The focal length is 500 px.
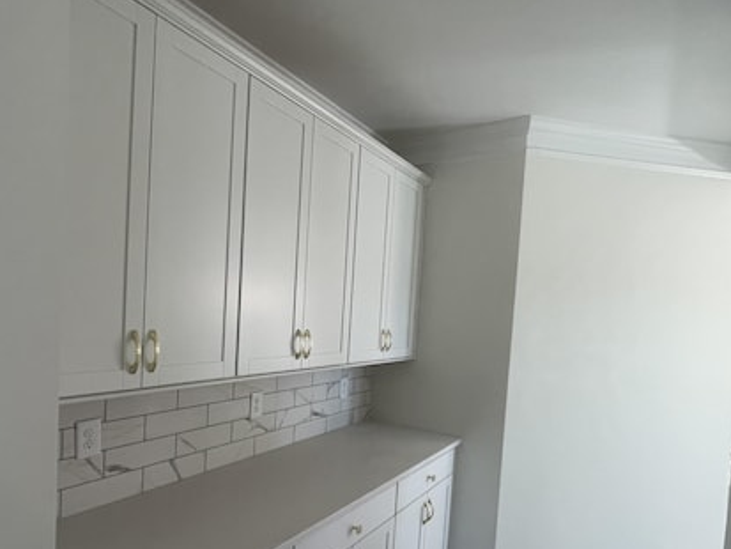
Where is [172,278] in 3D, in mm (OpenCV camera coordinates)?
(-535, 15, 1343)

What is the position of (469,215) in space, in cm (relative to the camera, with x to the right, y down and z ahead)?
(55, -31, 289)

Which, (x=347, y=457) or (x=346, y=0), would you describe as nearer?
(x=346, y=0)

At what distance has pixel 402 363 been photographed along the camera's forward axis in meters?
3.02

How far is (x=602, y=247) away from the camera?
286 cm

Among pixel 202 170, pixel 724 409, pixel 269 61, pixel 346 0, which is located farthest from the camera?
pixel 724 409

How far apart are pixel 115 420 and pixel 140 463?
7.7 inches

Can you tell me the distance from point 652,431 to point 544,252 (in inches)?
46.1

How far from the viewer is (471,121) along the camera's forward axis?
281cm

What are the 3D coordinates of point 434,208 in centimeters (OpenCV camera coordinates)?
(37, -36, 299)

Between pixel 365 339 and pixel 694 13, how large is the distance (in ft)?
5.32

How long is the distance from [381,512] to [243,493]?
1.95 ft

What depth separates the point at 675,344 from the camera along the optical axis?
2.92 metres

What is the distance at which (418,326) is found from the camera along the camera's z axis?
2984 millimetres

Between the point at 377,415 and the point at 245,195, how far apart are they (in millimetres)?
1882

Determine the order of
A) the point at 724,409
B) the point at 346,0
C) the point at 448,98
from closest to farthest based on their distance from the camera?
the point at 346,0
the point at 448,98
the point at 724,409

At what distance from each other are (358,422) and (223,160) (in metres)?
1.95

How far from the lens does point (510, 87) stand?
2.39m

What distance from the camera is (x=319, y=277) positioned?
202 centimetres

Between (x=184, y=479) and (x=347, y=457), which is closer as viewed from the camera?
(x=184, y=479)

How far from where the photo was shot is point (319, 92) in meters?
2.42

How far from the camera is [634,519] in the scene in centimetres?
285

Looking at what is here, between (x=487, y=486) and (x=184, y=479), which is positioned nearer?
(x=184, y=479)
